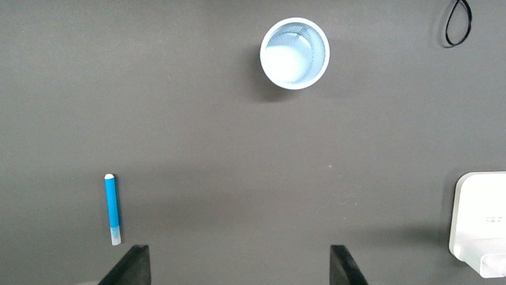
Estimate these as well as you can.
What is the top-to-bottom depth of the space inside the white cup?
0.09 metres
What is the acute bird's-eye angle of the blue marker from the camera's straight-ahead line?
3 deg
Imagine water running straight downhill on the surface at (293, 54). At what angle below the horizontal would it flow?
4 deg
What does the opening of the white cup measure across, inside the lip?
0.08 metres
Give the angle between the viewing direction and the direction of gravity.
11 deg
